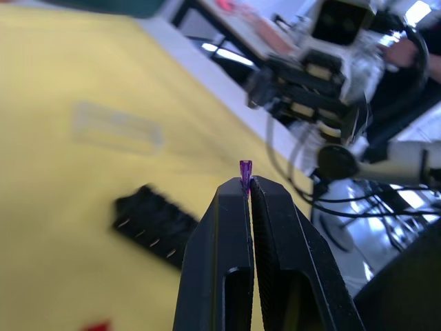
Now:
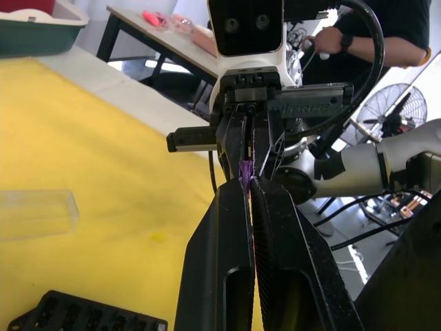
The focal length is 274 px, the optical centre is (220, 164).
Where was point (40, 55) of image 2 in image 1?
[135, 17]
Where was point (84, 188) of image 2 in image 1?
[165, 127]
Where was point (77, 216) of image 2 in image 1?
[161, 145]
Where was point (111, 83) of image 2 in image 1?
[186, 53]
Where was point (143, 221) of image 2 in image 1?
[206, 164]
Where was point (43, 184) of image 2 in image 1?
[138, 115]
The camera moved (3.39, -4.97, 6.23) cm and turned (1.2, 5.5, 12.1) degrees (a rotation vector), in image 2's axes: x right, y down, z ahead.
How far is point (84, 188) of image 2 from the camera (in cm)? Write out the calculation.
Same point in image 1: (165, 127)
Lens distortion: small
With the camera's turn undone = (165, 127) rotated by (-1.2, -5.5, -12.1) degrees = (131, 147)
Disparity in x = 131 - 84 = 47 px
Pixels from centre = 131 - 220 = -89 px
Depth = (focal length · move right - pixels from centre · move ahead) / disparity = (274 · 3.39 - (-89) · 6.23) / 47 = (928.86 - (-554.47)) / 47 = 1483.33 / 47 = 31.6 cm
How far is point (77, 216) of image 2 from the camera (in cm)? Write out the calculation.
Same point in image 1: (161, 145)
Lens distortion: small
With the camera's turn undone = (161, 145) rotated by (-1.2, -5.5, -12.1) degrees = (131, 166)
Disparity in x = 131 - 77 = 54 px
Pixels from centre = 131 - 220 = -89 px
Depth = (focal length · move right - pixels from centre · move ahead) / disparity = (274 · 3.39 - (-89) · 6.23) / 54 = (928.86 - (-554.47)) / 54 = 1483.33 / 54 = 27.5 cm
